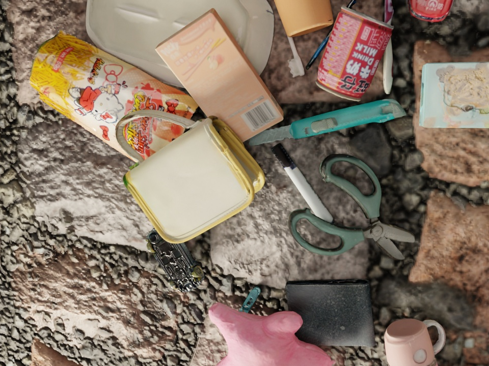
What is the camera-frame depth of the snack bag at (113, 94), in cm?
63.3
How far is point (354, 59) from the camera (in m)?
0.519
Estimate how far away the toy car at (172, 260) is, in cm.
67.3
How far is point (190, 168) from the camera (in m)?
0.578
